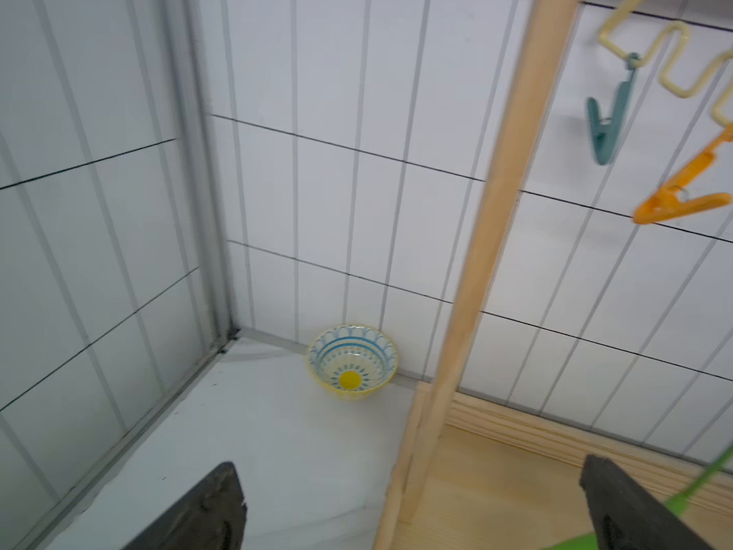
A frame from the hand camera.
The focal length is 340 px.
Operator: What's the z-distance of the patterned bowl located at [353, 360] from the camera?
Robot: The camera is 50.2cm from the patterned bowl located at [353, 360].
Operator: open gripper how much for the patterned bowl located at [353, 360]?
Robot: It measures about 10.1cm.
